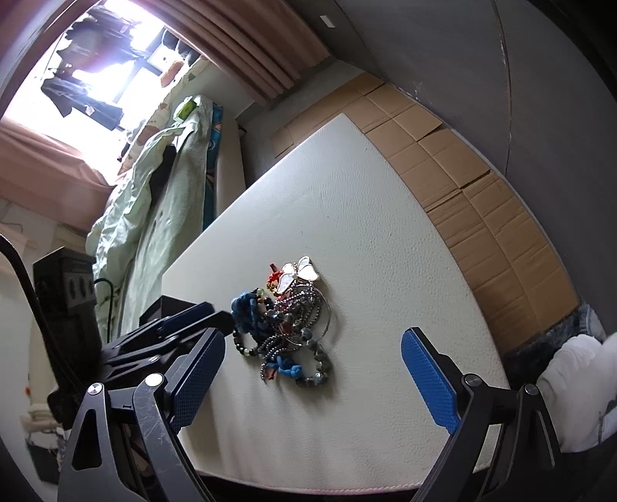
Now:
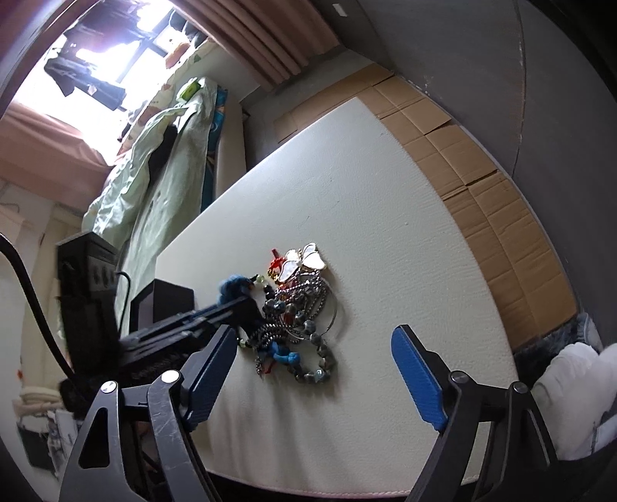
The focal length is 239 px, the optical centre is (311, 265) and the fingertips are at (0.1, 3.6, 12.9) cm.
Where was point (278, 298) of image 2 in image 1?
[276, 309]
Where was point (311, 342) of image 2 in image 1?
[308, 347]
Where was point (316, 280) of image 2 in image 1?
[310, 290]
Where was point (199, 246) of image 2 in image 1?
[203, 263]
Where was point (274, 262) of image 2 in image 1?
[272, 275]
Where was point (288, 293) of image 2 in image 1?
[285, 303]
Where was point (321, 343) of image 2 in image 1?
[317, 348]
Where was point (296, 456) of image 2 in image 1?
[300, 456]
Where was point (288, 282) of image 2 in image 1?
[285, 293]
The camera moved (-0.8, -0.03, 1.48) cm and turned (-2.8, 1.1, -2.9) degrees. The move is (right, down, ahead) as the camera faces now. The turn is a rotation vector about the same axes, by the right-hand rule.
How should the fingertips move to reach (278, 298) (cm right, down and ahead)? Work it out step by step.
In image 1: (276, 309)
Lens distortion: small
Without the rotation = (276, 309) rotated by (2.8, -1.1, 2.9) degrees = (270, 295)
Disparity in x = 270 − 278 = -8 px, too small to triangulate
Depth ≈ 18.6 cm
Right of the camera = (x − centre x) × depth / focal length = (278 − 311) × 18.6 / 239 = -2.6 cm
Down from the camera = (y − centre y) × depth / focal length = (298 − 265) × 18.6 / 239 = 2.6 cm
Offset = (right, down, depth) − fingertips = (-2.6, 2.6, 18.6) − (0.1, 3.6, 12.9) = (-2.7, -1.0, 5.7) cm
Would closing now pinch that exact spot? no
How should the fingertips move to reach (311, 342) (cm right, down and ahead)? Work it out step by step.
In image 1: (308, 347)
Lens distortion: too large to triangulate
Depth ≈ 16.0 cm
Right of the camera = (x − centre x) × depth / focal length = (311 − 311) × 16.0 / 239 = 0.0 cm
Down from the camera = (y − centre y) × depth / focal length = (342 − 265) × 16.0 / 239 = 5.2 cm
Offset = (right, down, depth) − fingertips = (0.0, 5.2, 16.0) − (0.1, 3.6, 12.9) = (-0.1, 1.6, 3.1) cm
Would closing now pinch that exact spot? no
